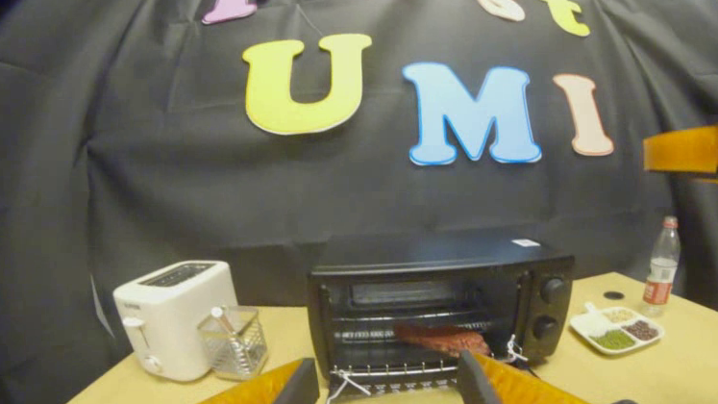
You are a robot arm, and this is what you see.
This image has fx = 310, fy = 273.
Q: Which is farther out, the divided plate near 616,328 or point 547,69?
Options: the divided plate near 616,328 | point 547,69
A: point 547,69
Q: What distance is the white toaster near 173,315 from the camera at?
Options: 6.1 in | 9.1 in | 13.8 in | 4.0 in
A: 13.8 in
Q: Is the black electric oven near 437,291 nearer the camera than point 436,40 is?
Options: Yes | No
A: Yes
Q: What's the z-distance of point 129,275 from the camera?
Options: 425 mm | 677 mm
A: 677 mm
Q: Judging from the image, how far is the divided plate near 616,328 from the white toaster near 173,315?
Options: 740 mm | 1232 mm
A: 740 mm
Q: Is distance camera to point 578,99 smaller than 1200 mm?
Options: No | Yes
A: Yes
